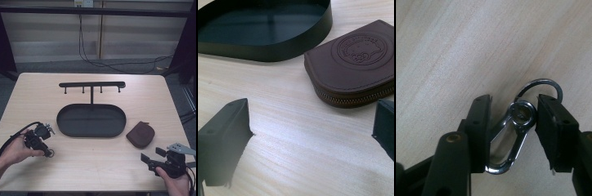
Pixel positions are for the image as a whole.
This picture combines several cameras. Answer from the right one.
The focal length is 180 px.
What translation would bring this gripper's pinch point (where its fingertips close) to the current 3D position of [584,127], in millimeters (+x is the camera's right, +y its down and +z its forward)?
(49, 12, 4)

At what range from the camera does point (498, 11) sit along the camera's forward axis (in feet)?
0.34

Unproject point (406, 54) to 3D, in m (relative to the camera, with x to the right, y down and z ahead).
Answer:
(-0.051, -0.025, 0.104)

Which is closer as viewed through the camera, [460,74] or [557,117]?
[557,117]

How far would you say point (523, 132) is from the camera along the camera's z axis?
93mm

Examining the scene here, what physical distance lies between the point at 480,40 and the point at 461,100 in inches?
1.50

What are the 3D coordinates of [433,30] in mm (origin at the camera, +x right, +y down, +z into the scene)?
(-35, -39, 103)

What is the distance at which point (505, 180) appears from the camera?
0.386 feet

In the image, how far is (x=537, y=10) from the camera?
10.6 centimetres

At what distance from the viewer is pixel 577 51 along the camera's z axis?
11.1 cm

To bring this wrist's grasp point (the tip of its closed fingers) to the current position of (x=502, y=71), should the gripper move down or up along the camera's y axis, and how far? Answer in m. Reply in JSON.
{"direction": "up", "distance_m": 0.024}

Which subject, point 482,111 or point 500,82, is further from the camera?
point 500,82

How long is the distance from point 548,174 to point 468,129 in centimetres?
8.0

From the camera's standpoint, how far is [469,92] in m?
0.11

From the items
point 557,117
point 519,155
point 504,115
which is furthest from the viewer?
point 519,155

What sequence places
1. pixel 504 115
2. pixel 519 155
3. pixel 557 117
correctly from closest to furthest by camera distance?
1. pixel 557 117
2. pixel 504 115
3. pixel 519 155

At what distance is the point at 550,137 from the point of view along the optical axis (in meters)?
0.08

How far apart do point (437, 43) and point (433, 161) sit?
0.07 metres

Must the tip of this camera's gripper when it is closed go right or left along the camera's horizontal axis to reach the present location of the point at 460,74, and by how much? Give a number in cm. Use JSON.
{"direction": "left", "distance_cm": 3.2}

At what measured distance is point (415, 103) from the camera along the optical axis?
4.22 inches

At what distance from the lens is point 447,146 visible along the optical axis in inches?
2.45

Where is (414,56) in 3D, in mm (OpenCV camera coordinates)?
(-46, -25, 104)

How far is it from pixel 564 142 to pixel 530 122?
0.02 metres

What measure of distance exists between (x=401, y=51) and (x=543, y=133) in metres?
0.09

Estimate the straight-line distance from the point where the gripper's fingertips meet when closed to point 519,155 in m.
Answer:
0.03

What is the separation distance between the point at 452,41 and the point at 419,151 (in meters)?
0.07
